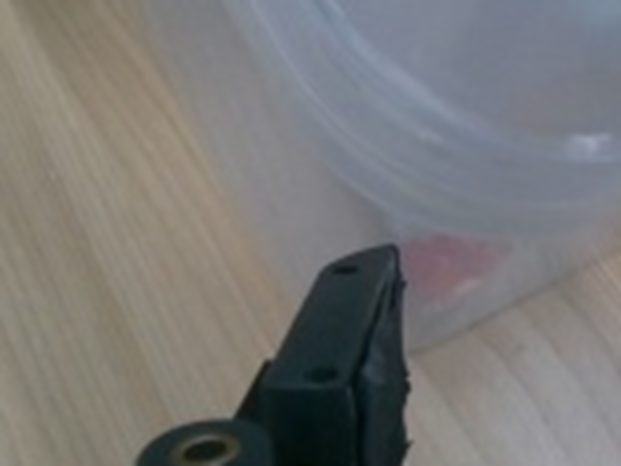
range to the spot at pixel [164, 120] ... 21.3 centimetres
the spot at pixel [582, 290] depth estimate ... 20.7 centimetres
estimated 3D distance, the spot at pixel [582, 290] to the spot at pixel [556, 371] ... 2.5 centimetres
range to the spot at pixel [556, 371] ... 19.7 centimetres
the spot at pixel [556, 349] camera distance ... 19.9 centimetres
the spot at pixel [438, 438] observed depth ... 18.8 centimetres
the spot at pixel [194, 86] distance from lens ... 21.8 centimetres
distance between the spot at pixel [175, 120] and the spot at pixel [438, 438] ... 10.2 centimetres
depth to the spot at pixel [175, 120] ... 21.4 centimetres
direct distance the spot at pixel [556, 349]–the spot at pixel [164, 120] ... 11.5 centimetres
